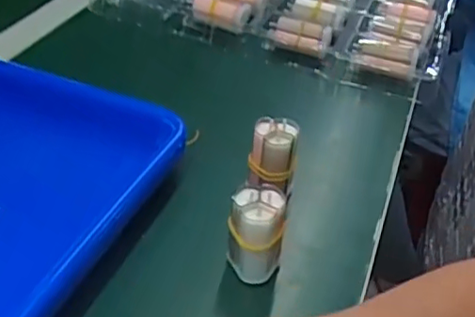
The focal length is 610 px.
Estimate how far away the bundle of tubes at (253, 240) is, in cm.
42.0
